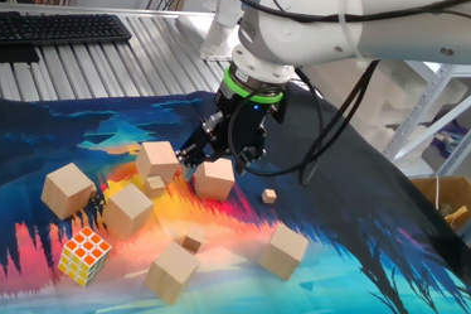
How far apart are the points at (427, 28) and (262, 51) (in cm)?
29.8
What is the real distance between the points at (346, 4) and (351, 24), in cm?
1.8
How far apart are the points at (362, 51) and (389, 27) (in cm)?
4.2
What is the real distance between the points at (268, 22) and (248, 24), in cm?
17.4
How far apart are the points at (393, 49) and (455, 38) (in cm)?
5.7
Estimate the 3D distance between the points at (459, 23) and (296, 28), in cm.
15.0
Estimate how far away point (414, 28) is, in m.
0.459
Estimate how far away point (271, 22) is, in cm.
56.8
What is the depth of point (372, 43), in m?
0.497
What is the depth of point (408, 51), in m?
0.479
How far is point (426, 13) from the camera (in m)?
0.448
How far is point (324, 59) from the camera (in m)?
0.549
